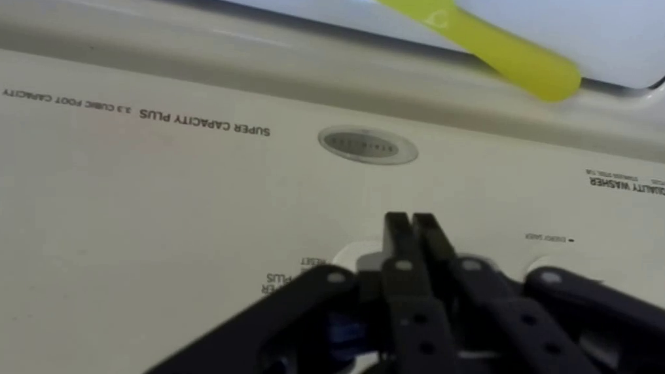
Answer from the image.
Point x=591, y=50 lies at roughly 10.1 inches from the camera.
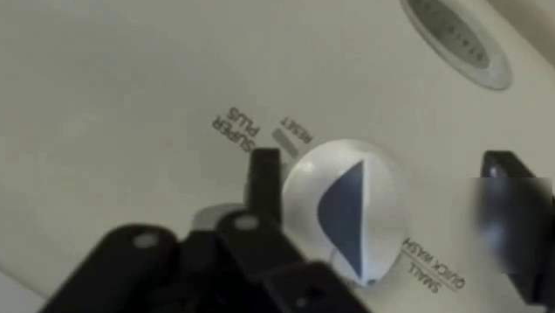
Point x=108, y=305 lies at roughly 3.9 inches from the camera.
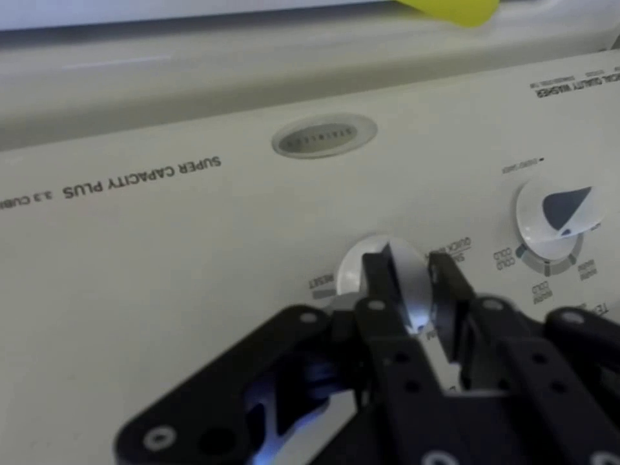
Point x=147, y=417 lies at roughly 3.4 inches from the camera.
